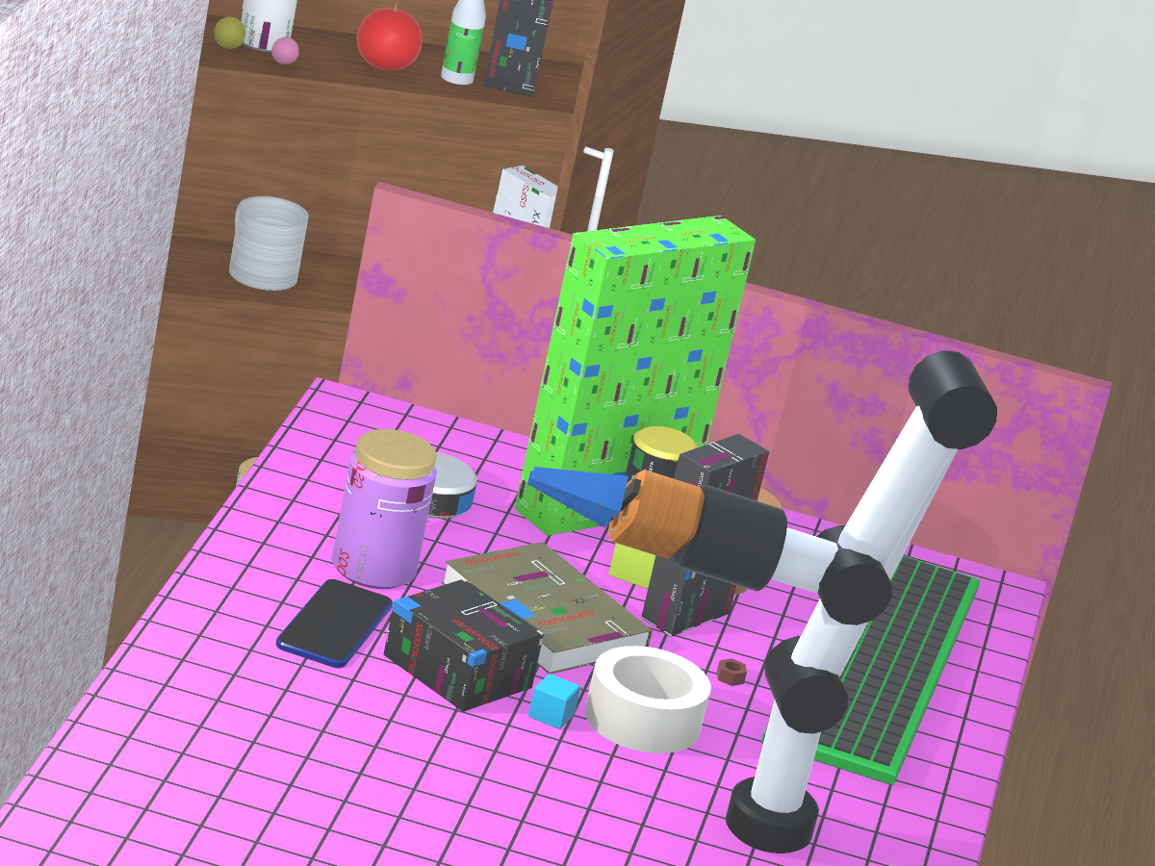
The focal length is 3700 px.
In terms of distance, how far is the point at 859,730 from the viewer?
3487 millimetres

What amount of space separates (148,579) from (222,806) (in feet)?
5.090

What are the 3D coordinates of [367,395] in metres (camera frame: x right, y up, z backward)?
(-0.224, 0.040, -3.946)

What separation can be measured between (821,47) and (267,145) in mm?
1852

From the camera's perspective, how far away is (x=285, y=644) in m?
3.441

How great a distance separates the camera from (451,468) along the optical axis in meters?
3.760

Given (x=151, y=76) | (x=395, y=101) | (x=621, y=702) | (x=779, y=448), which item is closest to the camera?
(x=621, y=702)

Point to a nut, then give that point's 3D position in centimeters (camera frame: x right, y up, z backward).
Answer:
[731, 672], at (14.8, -22.9, -354.5)

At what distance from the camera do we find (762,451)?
358.8cm

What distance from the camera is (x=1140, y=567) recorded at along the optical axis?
5298 millimetres

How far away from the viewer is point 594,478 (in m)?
3.107

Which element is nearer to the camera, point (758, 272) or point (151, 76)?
point (151, 76)

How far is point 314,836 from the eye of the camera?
3.180 meters

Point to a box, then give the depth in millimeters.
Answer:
(633, 348), 3689 millimeters

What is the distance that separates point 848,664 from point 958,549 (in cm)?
50.2

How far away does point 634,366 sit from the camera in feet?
12.146

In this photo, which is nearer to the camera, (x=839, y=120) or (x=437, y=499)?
(x=437, y=499)

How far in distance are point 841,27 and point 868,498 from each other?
3.393 m

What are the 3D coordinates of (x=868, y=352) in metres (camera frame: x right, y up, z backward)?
(0.314, 0.087, -3.996)
